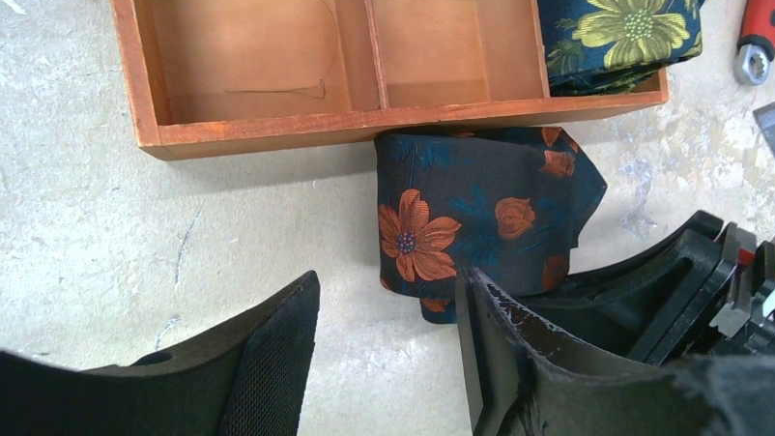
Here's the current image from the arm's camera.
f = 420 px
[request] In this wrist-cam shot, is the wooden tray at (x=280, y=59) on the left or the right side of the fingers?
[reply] left
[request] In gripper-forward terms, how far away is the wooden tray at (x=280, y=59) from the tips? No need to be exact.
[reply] 0.10 m
